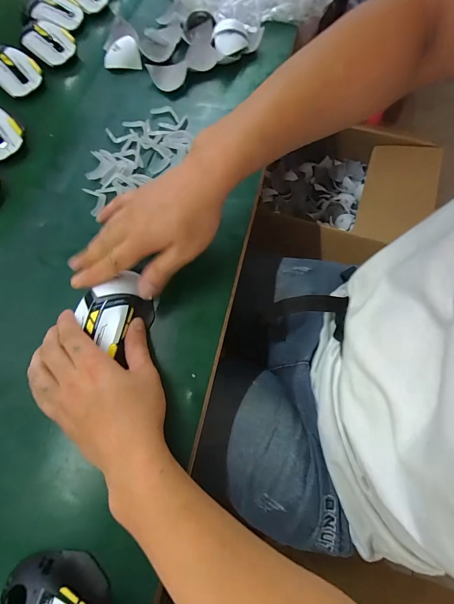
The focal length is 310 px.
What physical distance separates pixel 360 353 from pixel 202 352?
0.166 meters

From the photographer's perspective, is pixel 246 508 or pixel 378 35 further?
pixel 246 508

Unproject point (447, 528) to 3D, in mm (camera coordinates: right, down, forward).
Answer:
(155, 160, 221)

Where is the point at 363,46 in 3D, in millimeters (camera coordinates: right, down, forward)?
(122, -230, 281)

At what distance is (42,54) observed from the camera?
498 mm

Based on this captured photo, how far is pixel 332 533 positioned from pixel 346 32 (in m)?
0.517

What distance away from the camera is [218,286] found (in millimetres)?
401

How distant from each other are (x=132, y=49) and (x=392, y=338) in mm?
553

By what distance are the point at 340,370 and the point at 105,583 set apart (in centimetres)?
29.5

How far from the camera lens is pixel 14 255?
380 millimetres

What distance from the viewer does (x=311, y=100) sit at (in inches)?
12.19

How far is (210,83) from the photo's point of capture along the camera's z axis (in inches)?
19.68

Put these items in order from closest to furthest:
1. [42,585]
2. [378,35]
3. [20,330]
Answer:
[42,585] < [378,35] < [20,330]

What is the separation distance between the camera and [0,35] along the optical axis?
880 mm

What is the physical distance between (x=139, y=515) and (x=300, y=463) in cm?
20.2

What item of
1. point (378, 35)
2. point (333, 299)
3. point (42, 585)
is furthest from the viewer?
point (333, 299)

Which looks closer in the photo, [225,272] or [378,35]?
[378,35]

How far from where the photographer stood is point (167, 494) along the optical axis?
0.778 feet

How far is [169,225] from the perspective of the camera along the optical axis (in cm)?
30.7

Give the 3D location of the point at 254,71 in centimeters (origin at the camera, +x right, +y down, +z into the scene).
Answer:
(4.5, -38.1, 51.7)

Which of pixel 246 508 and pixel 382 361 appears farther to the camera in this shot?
pixel 246 508

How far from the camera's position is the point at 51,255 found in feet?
1.246

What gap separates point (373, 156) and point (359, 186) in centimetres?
8.7
